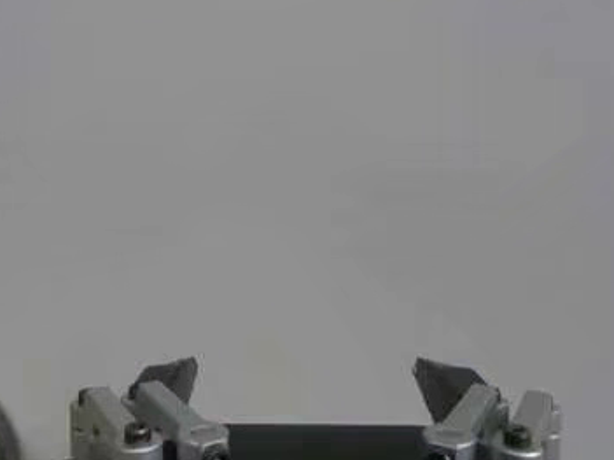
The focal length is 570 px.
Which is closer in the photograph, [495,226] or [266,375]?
[495,226]

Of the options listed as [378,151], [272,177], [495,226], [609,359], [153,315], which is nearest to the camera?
[609,359]

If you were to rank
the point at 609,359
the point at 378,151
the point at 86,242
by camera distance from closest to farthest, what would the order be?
the point at 609,359
the point at 378,151
the point at 86,242

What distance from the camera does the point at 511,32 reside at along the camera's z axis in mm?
367

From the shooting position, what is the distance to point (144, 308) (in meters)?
0.544

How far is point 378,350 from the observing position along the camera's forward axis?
41.3 cm

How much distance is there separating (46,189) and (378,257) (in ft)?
1.340

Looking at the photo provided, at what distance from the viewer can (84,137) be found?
58.9 centimetres

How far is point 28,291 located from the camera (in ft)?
2.116

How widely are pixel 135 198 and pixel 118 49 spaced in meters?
0.151

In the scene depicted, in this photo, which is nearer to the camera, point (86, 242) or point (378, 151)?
point (378, 151)

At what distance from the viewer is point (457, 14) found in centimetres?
38.5

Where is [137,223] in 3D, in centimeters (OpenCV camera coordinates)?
(-16.5, -0.7, 54.7)

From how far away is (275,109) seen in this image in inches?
18.14

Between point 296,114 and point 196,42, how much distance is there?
13.1 cm

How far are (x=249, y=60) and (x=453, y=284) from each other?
0.246m

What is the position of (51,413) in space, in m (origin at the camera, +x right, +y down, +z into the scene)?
(-0.286, 0.205, 0.622)

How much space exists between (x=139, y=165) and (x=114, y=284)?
123mm

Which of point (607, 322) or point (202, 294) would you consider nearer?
point (607, 322)

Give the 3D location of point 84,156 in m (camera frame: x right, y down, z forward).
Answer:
(-0.233, -0.077, 0.589)

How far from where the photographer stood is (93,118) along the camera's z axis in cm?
58.2

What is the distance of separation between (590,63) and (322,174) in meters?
0.189

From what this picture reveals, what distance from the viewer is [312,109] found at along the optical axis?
443mm
